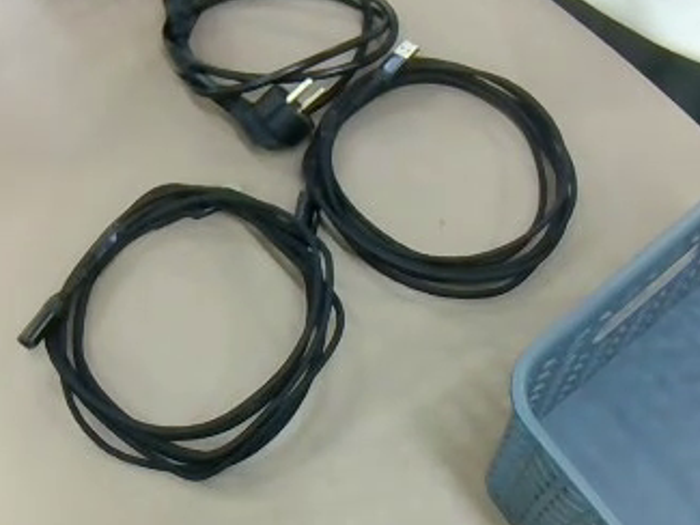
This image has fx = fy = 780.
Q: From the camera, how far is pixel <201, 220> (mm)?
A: Close to 464 mm.
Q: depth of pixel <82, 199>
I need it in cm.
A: It's roughly 47.3 cm from the lens.
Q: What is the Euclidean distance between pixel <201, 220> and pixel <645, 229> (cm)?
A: I get 27.5 cm.
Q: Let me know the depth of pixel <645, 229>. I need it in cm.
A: 46.8 cm from the camera.
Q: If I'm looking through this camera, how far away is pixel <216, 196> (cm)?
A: I'd say 45.4 cm.
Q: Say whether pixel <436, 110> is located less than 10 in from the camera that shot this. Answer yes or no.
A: no
